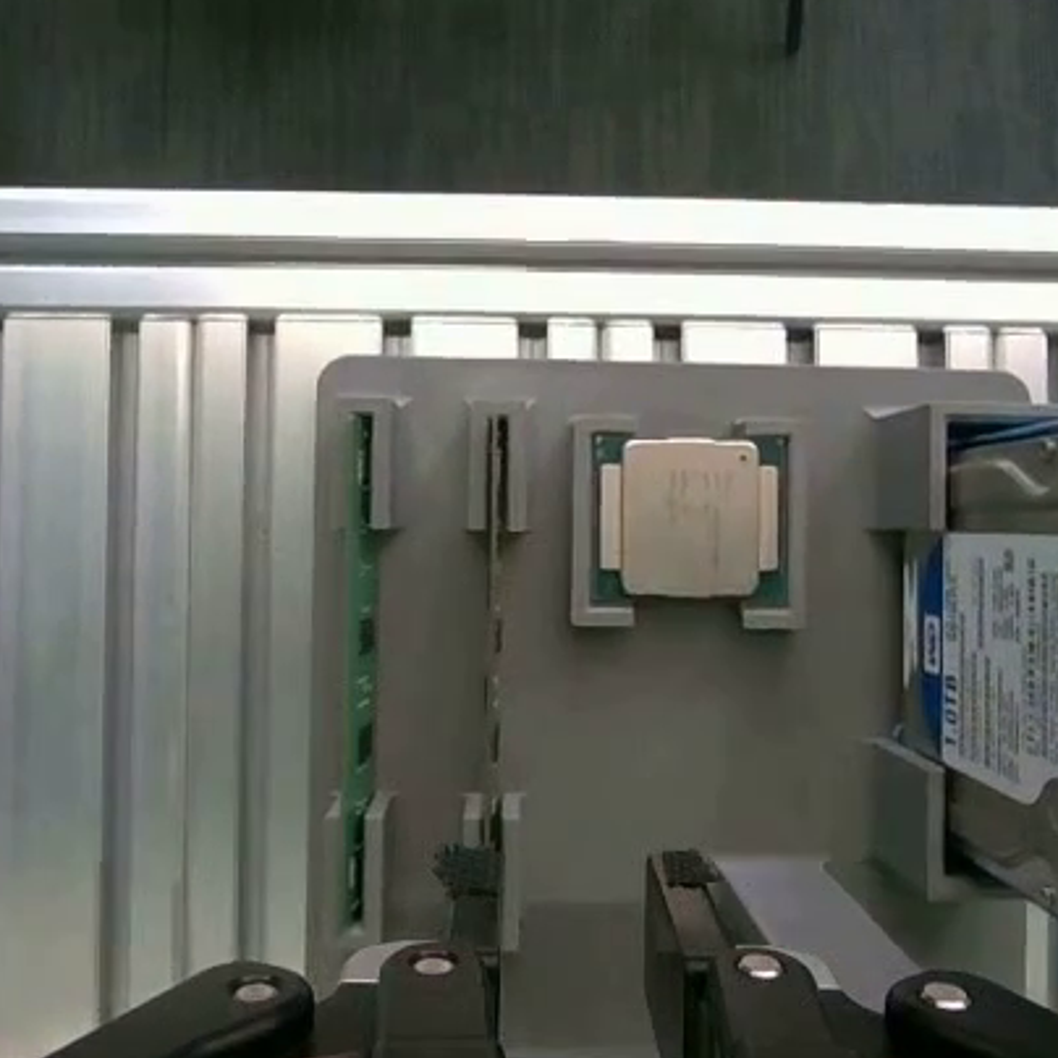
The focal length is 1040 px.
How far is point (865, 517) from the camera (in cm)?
29.9
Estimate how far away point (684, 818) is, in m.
0.293
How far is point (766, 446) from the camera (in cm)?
28.8
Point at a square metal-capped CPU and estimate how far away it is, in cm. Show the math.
Pixel: (692, 498)
Endpoints: (688, 441), (688, 598)
Span in the image = 598 − 441 = 157 px
True span ≈ 4.3 cm
Depth = focal length × true span ÷ span in the image = 1040 × 4.3 ÷ 157 = 28.5 cm
